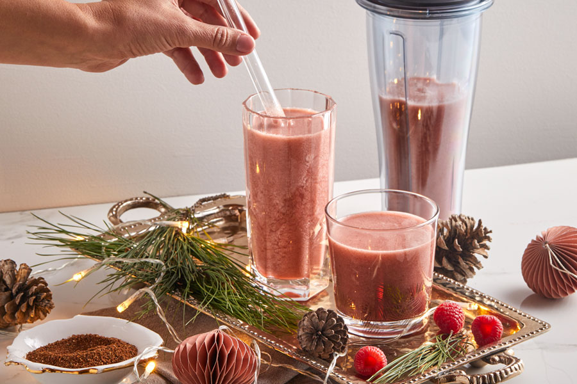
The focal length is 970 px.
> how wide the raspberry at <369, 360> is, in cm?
2
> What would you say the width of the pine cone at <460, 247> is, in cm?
4
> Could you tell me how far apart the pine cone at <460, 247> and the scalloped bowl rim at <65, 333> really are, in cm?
33
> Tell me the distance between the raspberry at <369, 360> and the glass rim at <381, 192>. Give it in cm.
15
